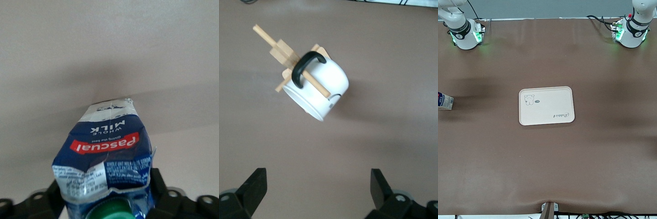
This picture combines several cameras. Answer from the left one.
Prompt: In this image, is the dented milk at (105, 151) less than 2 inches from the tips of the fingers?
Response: Yes

